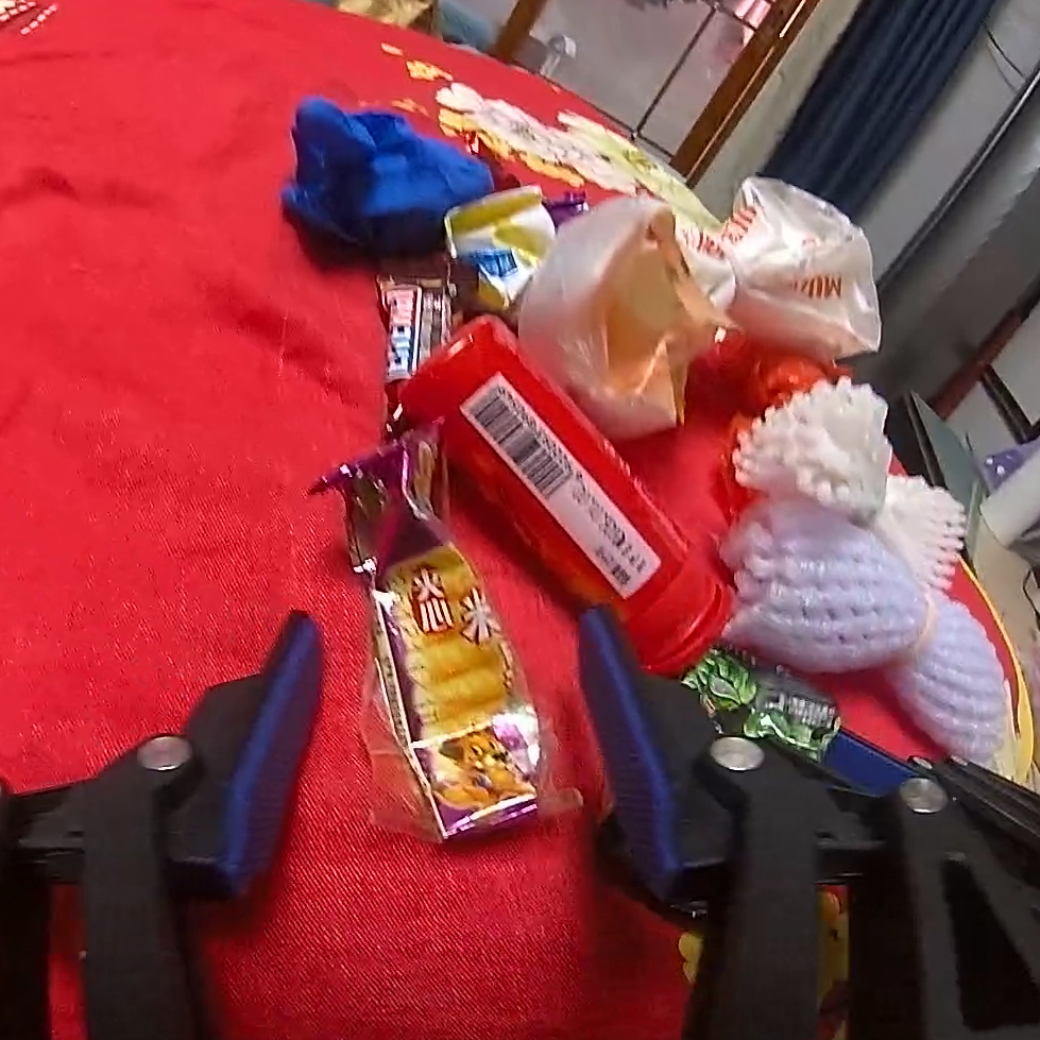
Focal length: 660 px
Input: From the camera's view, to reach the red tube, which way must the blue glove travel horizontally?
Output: right
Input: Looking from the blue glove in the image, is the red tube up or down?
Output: down
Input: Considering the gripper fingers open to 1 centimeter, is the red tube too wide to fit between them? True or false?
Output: true
